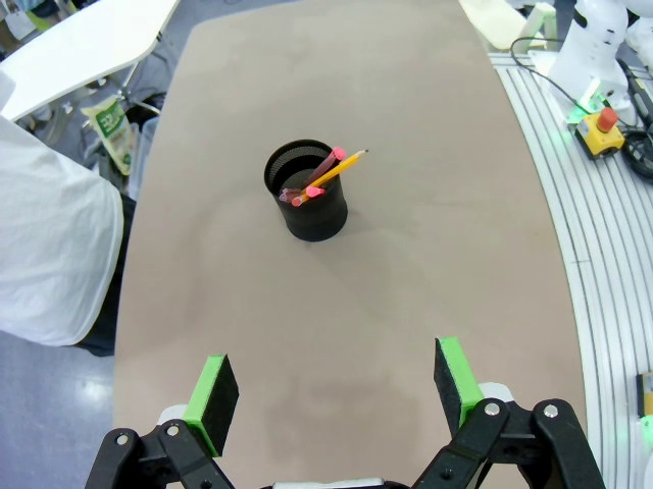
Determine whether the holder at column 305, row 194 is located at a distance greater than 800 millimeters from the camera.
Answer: no
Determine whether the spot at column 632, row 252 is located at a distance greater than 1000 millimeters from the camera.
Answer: no
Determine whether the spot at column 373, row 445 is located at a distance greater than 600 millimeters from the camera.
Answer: no
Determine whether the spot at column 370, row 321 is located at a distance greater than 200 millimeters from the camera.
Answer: yes
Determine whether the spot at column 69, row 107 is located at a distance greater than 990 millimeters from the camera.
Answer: yes
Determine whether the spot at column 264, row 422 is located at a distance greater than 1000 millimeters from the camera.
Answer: no
